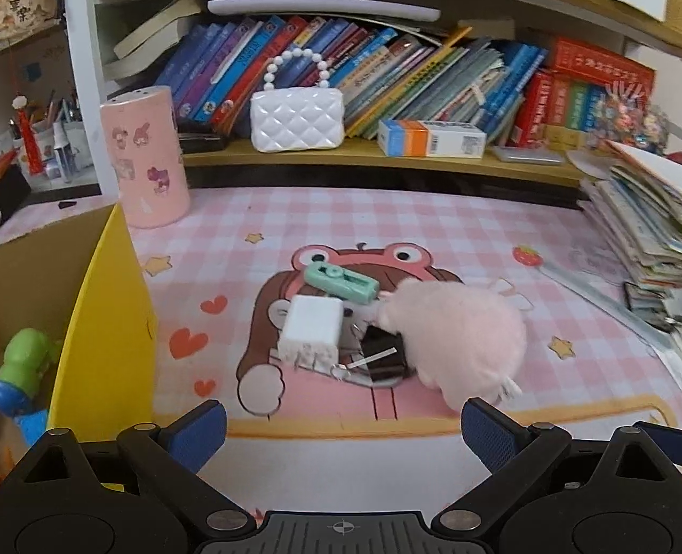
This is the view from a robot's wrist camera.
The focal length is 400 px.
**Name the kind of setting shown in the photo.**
A cluttered desk with a bookshelf behind it

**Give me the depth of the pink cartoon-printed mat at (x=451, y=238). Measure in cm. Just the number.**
44.4

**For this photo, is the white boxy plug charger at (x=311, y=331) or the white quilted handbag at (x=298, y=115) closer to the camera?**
white boxy plug charger

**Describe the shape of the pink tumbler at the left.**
Tall and cylindrical

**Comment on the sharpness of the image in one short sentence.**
The image is slightly soft and grainy, but the main objects are still recognizable.

